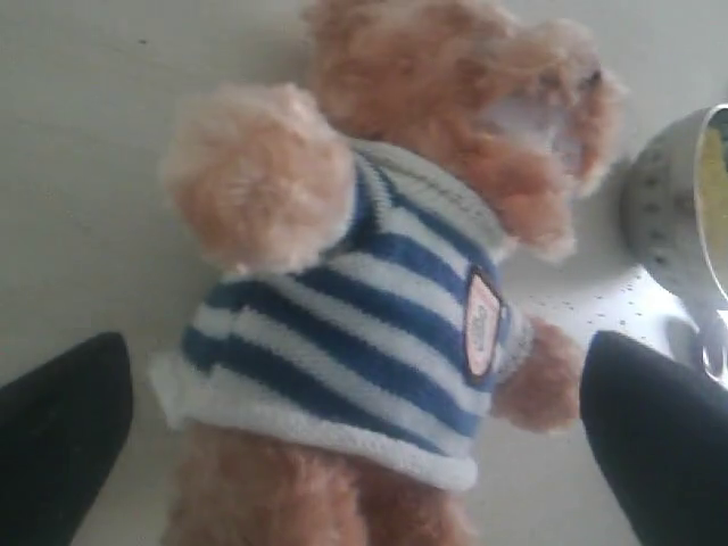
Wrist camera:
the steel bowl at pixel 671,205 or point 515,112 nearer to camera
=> point 515,112
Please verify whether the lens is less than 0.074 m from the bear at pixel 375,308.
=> no
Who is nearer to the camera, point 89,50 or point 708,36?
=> point 89,50
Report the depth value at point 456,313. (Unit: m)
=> 0.181 m
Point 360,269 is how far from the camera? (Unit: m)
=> 0.161 m
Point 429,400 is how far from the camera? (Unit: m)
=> 0.170 m
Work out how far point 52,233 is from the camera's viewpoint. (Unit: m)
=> 0.199 m
